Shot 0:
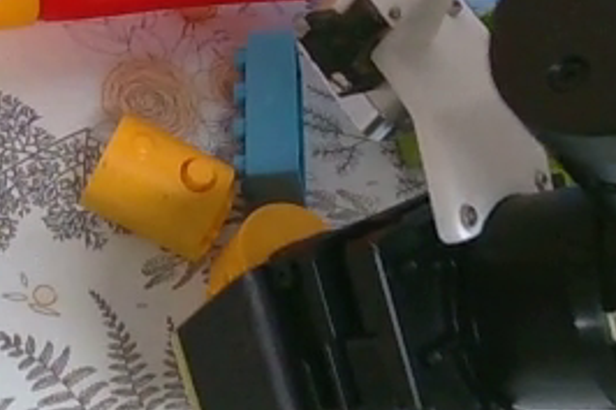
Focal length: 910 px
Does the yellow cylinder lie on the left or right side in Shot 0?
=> Left
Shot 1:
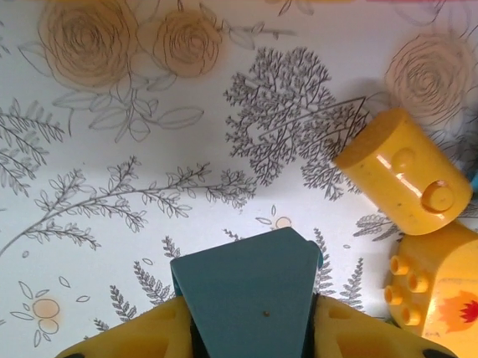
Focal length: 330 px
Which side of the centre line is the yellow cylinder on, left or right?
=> Right
